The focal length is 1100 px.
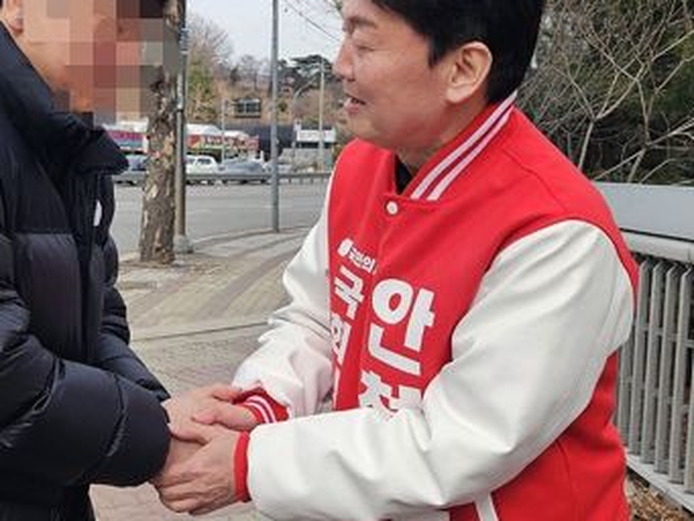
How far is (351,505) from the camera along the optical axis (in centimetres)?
151

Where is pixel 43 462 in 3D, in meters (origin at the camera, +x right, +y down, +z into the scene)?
(-0.43, 0.29, 1.54)

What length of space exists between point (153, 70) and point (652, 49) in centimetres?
784

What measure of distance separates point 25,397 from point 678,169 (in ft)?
29.0

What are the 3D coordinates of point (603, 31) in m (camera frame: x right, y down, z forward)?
(1.99, -1.82, 9.07)

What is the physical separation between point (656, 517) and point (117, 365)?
331 cm

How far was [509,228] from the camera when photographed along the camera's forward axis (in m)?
1.48

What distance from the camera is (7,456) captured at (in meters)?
1.51

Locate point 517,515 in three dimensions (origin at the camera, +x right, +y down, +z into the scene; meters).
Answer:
(0.22, 0.34, 1.55)

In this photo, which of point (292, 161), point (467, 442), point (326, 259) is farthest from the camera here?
point (292, 161)

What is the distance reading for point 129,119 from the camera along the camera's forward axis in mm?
1816

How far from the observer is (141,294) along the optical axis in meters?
11.8

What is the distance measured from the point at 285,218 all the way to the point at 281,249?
28.9 feet

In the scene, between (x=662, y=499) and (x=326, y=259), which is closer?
(x=326, y=259)

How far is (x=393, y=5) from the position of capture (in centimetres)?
157

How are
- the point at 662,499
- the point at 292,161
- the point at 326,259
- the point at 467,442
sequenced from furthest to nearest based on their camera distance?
the point at 292,161 > the point at 662,499 > the point at 326,259 > the point at 467,442

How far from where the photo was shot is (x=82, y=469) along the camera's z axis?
1587 millimetres

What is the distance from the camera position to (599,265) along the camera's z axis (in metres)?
1.49

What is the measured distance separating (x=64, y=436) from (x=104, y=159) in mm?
473

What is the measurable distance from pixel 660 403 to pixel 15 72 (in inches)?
148

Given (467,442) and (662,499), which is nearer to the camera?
(467,442)

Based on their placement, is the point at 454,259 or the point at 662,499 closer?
the point at 454,259

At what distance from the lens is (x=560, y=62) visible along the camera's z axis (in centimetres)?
893
